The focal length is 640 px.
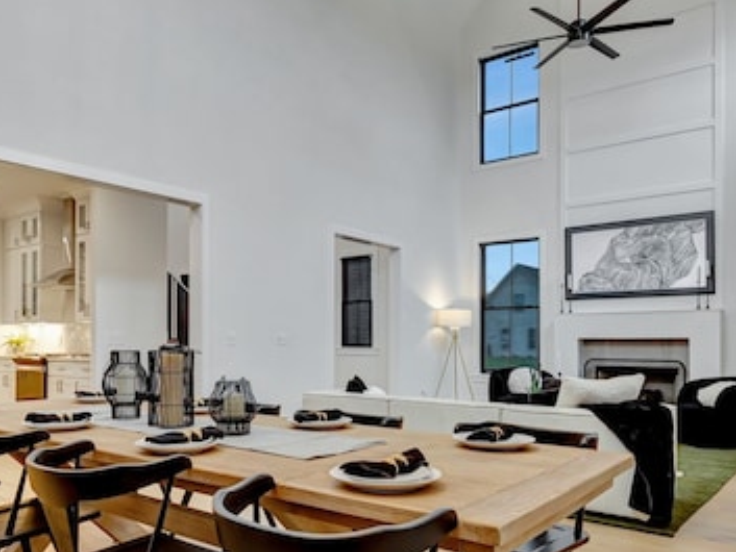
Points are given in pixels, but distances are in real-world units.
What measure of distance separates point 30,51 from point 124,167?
947 mm

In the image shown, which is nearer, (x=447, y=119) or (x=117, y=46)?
(x=117, y=46)

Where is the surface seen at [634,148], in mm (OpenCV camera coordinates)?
(3148, -1483, 7816)

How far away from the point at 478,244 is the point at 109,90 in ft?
17.7

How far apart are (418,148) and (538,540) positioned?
21.8 ft

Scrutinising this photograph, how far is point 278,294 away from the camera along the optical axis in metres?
5.98

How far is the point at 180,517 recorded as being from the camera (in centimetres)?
202

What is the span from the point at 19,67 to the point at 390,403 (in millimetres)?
3270

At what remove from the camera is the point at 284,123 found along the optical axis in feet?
20.4

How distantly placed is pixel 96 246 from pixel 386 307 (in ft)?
11.3

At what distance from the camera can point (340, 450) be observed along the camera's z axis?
6.15 feet

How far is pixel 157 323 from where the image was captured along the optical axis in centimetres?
694

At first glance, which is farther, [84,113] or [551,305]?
[551,305]

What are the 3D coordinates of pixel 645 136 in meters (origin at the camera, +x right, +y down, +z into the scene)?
(3.24, -1.62, 7.76)

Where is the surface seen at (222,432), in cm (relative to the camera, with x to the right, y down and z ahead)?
(-49, 53, 211)

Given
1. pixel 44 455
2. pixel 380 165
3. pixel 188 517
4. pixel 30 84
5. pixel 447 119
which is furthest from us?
pixel 447 119

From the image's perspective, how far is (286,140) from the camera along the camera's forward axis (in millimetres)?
6230

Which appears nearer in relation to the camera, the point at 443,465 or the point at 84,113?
the point at 443,465

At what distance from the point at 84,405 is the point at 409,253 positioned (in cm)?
543

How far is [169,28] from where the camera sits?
17.3 ft

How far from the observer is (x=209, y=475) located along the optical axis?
165cm

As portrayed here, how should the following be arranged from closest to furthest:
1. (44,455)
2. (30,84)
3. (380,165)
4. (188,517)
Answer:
(44,455)
(188,517)
(30,84)
(380,165)

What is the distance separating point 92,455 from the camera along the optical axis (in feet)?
6.42
